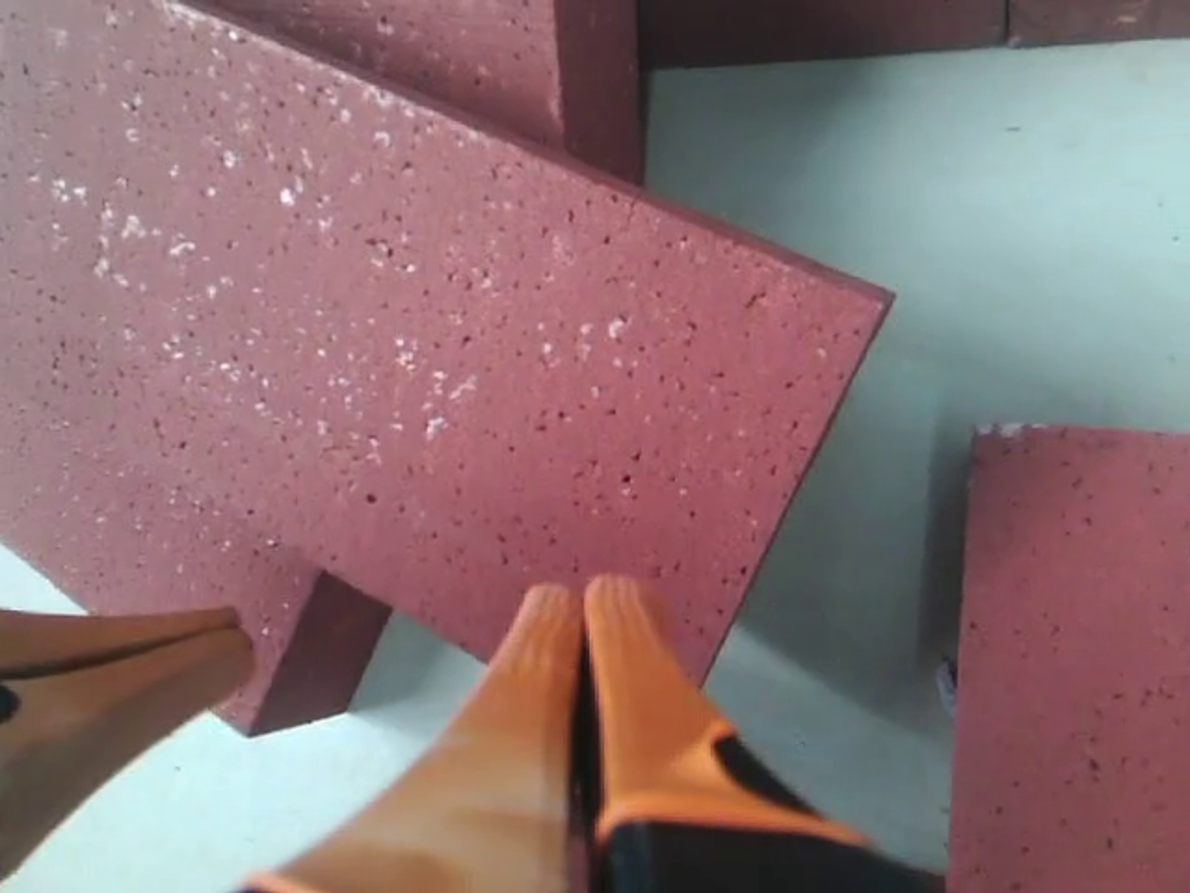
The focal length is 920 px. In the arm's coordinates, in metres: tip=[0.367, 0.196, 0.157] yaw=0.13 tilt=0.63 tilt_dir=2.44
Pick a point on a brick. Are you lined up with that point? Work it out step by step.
Brick: pixel (473, 373)
Going straight down, the gripper lands at: (754, 592)
Offset right in the picture ≈ -0.062 m
Offset up in the picture ≈ 0.047 m
Picture right, in the arm's axes = (cos(yaw), sin(yaw)) = (cos(0.13), sin(0.13)) = (0.992, 0.130)
Picture up, in the arm's axes = (-sin(yaw), cos(yaw)) = (-0.130, 0.992)
Move = offset right × picture right + offset up × picture up = -0.062 × (0.992, 0.130) + 0.047 × (-0.130, 0.992) = (-0.068, 0.039) m
Goal = tip + move = (0.367, 0.196) + (-0.068, 0.039) = (0.299, 0.235) m
Distance to move = √((-0.068)² + 0.039²) = 0.078 m
Lined up (within 0.02 m)? 0.078 ≥ 0.02, so no
